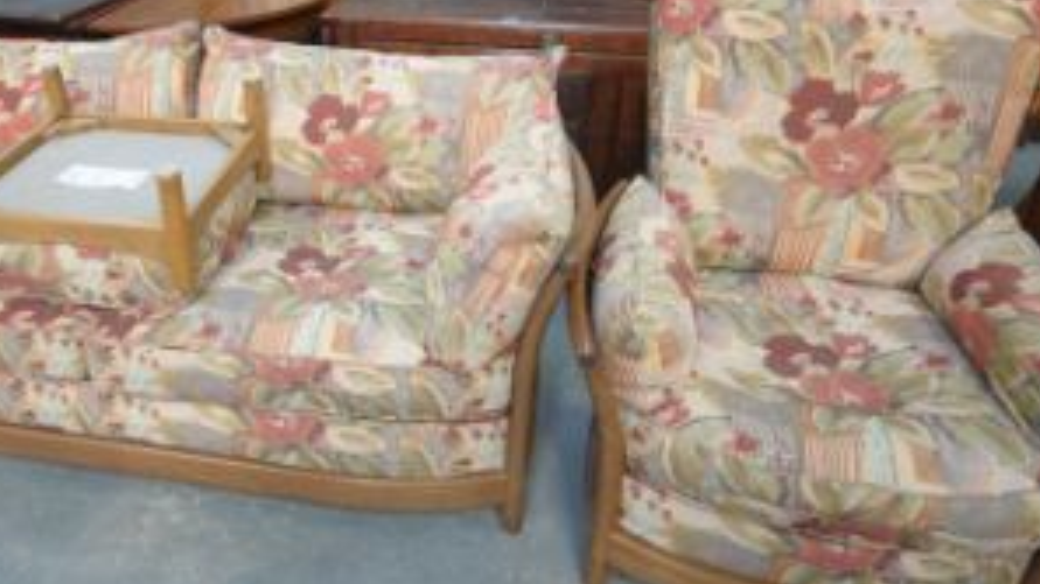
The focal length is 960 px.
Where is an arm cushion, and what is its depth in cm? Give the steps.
Position in the image: (502, 218)
Edges: (467, 365), (541, 61)
Apparent size = √((541 − 467)² + (365 − 61)²) = 313 px
True size ≈ 44.8 cm
Depth = focal length × true size ÷ apparent size = 960 × 44.8 ÷ 313 = 137.4 cm
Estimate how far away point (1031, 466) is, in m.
1.22
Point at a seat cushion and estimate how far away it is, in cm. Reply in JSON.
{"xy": [842, 421], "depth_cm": 128.5}
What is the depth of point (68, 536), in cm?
158.7
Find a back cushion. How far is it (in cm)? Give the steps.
Position in the image: (838, 110)
Edges: (649, 145), (1038, 75)
Apparent size = √((1038 − 649)² + (145 − 75)²) = 395 px
True size ≈ 63.1 cm
Depth = focal length × true size ÷ apparent size = 960 × 63.1 ÷ 395 = 153.4 cm
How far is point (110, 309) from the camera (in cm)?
154.7
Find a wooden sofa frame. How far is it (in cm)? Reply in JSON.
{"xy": [159, 456], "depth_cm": 159.3}
